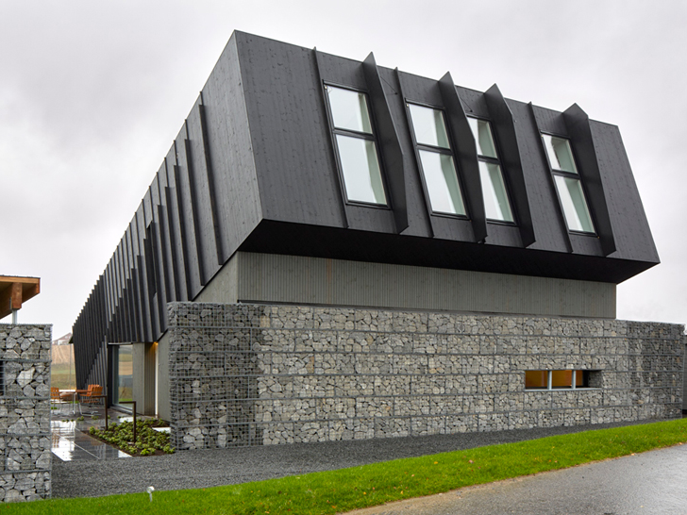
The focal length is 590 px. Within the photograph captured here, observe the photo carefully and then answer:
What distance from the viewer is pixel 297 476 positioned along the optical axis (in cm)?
858

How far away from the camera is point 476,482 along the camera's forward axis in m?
8.38

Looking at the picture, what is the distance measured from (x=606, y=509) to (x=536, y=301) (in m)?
10.6

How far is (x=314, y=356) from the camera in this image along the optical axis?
1314cm

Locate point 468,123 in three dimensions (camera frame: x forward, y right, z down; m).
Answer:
(15.42, 3.29, -3.54)

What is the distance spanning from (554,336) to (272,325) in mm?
8134

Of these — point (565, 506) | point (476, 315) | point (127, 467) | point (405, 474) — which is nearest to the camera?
point (565, 506)

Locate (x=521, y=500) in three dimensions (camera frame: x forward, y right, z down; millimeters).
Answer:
(7492, 2274, 3106)

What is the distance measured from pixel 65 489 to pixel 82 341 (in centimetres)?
3099

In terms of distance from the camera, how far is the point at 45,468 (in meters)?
7.76

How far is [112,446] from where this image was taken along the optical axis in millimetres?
12945

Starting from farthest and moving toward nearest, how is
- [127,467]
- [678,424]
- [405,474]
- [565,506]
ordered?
[678,424]
[127,467]
[405,474]
[565,506]

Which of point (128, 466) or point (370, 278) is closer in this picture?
point (128, 466)

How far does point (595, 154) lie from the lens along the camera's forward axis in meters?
17.9

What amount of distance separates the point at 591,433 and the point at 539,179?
7.85 m

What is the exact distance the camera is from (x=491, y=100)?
55.8 feet

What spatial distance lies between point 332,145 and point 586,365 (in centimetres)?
953

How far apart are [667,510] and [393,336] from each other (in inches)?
302

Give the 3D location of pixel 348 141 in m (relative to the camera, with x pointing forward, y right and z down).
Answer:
(14.70, 0.13, -2.93)

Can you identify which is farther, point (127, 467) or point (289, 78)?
point (289, 78)

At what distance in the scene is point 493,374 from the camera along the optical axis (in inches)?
597

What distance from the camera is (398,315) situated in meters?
14.2

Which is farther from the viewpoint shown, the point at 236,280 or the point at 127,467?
the point at 236,280
